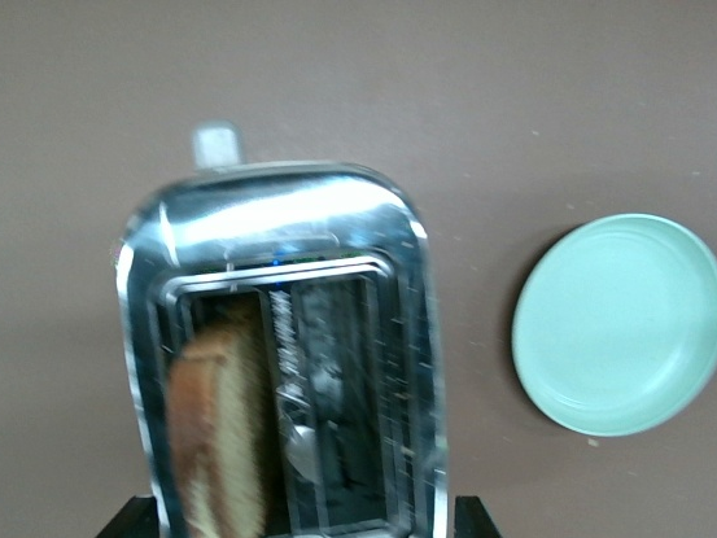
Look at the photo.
1. Measured only along the gripper's pointing direction, how far away from the fingertips is the bread slice seen at (x=222, y=420)?
4.9 cm.
2. Is the mint-green plate seen at (x=622, y=316) left or right of the gripper, and by how much?
26.7 cm to the right.
3. How far is the mint-green plate seen at (x=622, y=316) beyond where the jaws currently end, along the gripper axis?
29.5 cm.
4. Please tell me if, in the camera image, the end effector must shift up or down to be aimed at the mint-green plate seen at (x=622, y=316).
Up.
5. Give the lateral move that would center the gripper on the bread slice seen at (x=222, y=420).
3.9 cm to the left.
